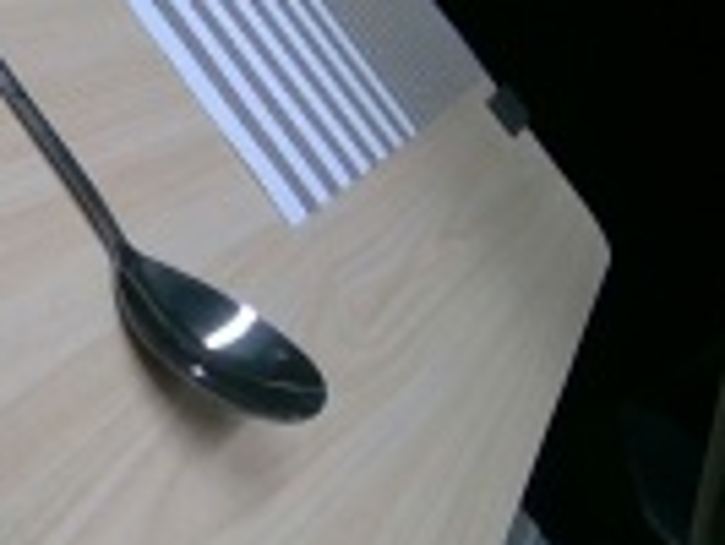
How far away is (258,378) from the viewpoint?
240 millimetres

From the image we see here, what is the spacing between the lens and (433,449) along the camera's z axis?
1.068 feet

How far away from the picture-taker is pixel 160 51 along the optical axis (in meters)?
0.32

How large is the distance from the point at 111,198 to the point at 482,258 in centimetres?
20.7

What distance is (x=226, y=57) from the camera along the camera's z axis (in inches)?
14.10

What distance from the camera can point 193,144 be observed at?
0.31 metres

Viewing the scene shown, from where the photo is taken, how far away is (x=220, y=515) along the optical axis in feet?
0.76

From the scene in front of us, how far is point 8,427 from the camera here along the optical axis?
0.20m

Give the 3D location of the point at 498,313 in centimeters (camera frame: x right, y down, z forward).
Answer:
(4.3, 1.4, 42.7)

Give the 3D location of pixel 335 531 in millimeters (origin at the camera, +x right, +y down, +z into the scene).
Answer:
(-7, 56, 263)

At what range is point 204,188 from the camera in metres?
0.30

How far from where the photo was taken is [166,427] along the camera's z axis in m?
0.23

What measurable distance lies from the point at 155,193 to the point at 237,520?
0.08 m

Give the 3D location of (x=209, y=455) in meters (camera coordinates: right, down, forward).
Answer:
(-0.031, 0.037, 0.240)
